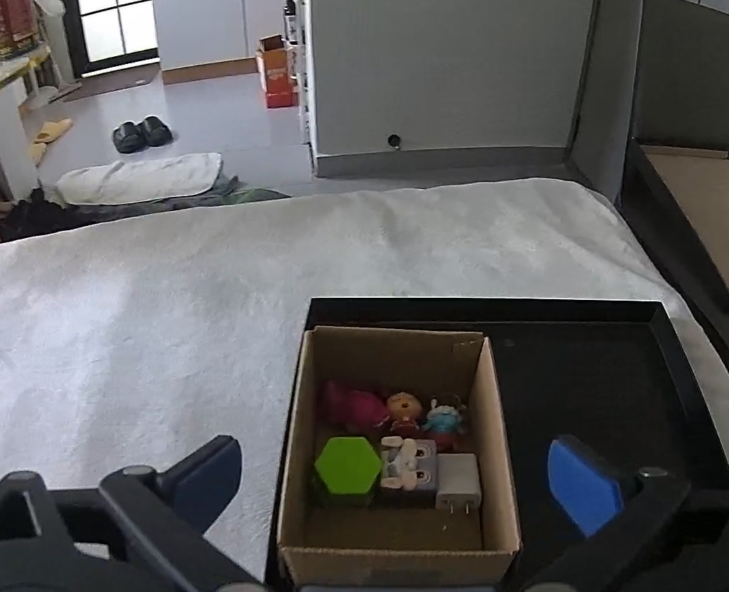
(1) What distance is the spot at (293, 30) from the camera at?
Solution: Approximately 1639 millimetres.
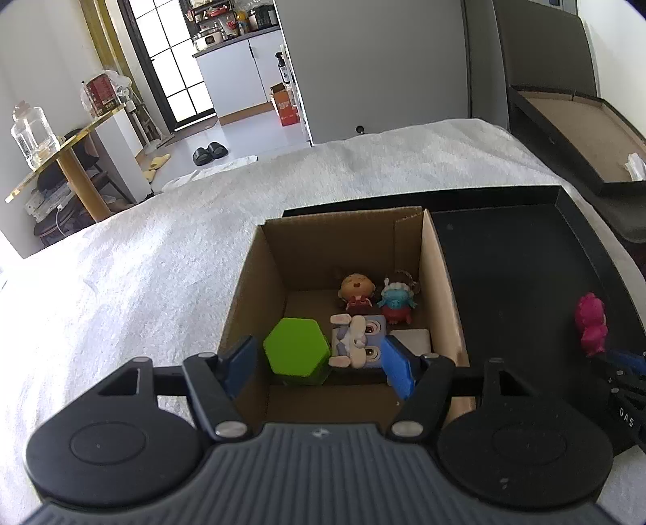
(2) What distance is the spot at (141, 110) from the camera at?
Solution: Approximately 2247 millimetres.
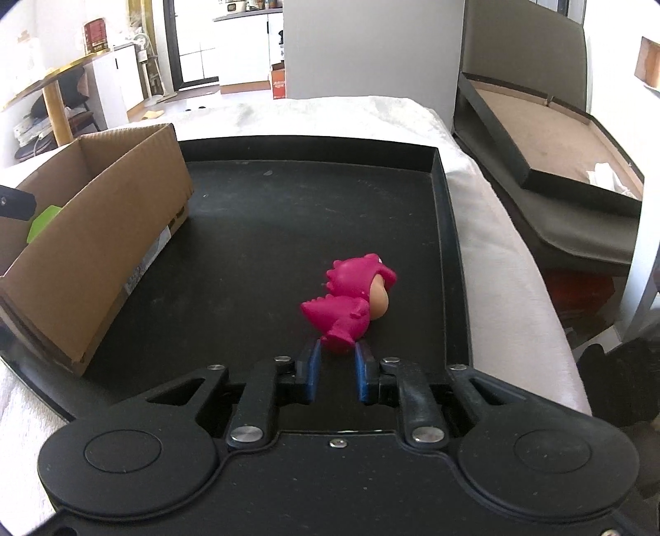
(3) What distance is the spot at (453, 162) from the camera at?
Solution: Approximately 326 millimetres.
